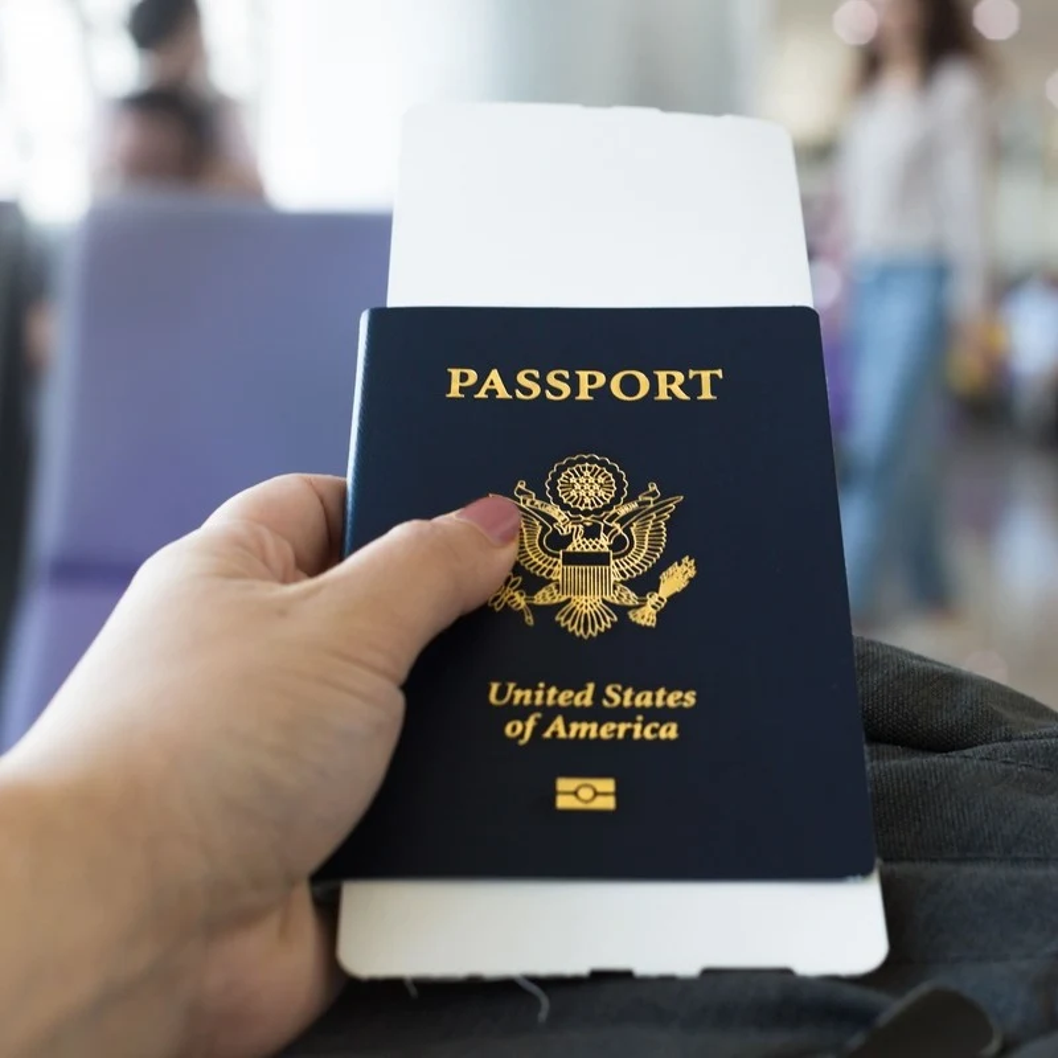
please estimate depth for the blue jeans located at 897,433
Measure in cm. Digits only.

408.7

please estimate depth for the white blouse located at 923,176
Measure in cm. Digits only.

433.8

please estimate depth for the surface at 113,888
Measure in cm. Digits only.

157.5

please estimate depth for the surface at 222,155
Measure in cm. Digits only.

374.5

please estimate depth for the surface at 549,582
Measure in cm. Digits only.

176.9

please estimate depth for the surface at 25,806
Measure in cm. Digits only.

156.9

